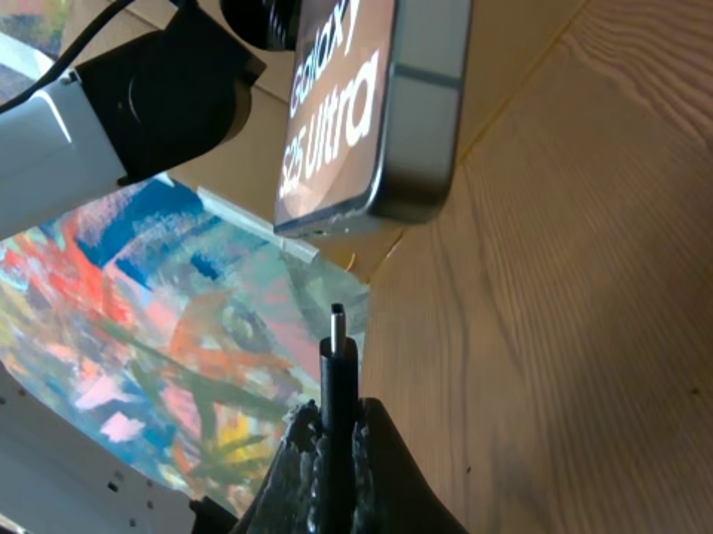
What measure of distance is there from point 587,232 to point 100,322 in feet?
3.068

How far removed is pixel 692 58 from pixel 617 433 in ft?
0.944

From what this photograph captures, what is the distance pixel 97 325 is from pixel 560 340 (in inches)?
36.78

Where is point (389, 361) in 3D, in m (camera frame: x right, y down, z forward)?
(0.041, 0.118, 0.608)

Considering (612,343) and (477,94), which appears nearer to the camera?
(612,343)

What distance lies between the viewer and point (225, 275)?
2.957 ft

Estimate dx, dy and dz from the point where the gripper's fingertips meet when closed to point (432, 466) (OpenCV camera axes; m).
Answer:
(0.070, 0.133, 0.313)

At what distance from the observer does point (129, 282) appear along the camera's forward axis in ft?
3.021

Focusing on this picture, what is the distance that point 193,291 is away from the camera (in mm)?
923

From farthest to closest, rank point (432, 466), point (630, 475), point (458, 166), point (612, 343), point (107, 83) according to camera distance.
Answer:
point (458, 166) → point (432, 466) → point (612, 343) → point (630, 475) → point (107, 83)

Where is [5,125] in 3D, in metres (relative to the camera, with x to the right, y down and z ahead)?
(-0.161, -0.065, 0.210)

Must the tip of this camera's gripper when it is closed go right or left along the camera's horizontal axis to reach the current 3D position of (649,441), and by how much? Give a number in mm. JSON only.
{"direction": "right", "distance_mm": 153}

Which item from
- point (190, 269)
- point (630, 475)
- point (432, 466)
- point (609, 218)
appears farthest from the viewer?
point (190, 269)

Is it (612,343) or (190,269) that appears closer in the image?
(612,343)

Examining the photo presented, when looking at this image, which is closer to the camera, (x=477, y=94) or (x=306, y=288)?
(x=477, y=94)

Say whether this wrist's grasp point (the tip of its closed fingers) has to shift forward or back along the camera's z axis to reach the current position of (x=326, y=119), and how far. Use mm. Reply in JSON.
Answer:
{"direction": "back", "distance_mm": 19}

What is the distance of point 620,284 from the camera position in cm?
32.2

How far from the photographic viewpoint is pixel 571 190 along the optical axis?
429mm

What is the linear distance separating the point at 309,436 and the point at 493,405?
325 mm

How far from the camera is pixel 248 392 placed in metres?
1.040

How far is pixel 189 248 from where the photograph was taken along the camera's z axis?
2.880 feet

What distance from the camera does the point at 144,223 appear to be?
85.6cm

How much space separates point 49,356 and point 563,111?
3.585 feet

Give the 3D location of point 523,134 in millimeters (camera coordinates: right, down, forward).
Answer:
(197, -158, 582)

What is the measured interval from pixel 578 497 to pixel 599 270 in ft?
0.505

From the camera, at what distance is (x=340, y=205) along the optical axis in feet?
0.200

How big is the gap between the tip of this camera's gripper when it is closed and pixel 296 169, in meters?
0.055
